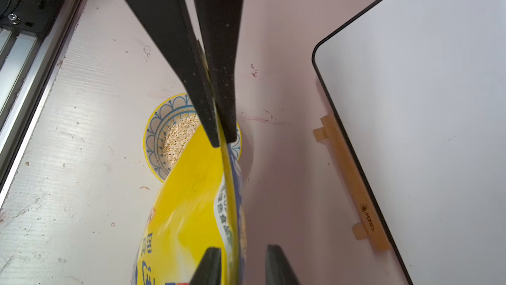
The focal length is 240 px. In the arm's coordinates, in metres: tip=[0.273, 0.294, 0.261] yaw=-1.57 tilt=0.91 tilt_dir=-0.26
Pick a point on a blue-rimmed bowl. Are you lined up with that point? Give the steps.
Blue-rimmed bowl: pixel (157, 135)
Where the gripper would land, going straight down: (239, 259)
Gap right in the image: about -0.045 m
Gap up in the image: about 0.117 m
Image right, in the arm's axes = (cos(yaw), sin(yaw)) = (cos(-1.57), sin(-1.57)) = (0.001, -1.000)
Image up, in the arm's axes = (-sin(yaw), cos(yaw)) = (1.000, 0.001)
Move = gap right * image right + gap up * image up = -0.045 * (0.001, -1.000) + 0.117 * (1.000, 0.001) = (0.117, 0.045) m
New position = tip + move = (0.273, 0.294) + (0.117, 0.045) = (0.390, 0.339) m
Distance to move = sqrt(0.117^2 + 0.045^2) = 0.125 m
Lined up (within 0.02 m)? 0.125 >= 0.02, so no
